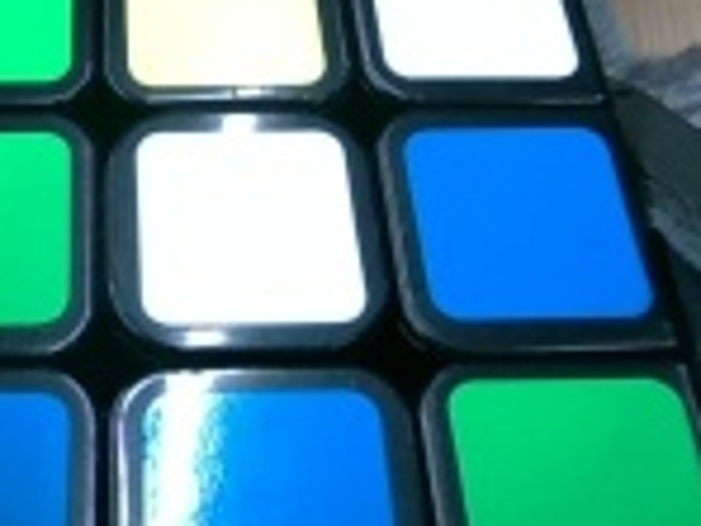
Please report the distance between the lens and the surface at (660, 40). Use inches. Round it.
About 10 inches
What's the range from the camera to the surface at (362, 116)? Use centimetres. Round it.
About 8 centimetres
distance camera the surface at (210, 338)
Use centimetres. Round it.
About 7 centimetres
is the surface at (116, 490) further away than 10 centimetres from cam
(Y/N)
N
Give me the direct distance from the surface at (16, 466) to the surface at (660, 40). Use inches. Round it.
About 9 inches
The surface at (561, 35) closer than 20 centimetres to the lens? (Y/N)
Y
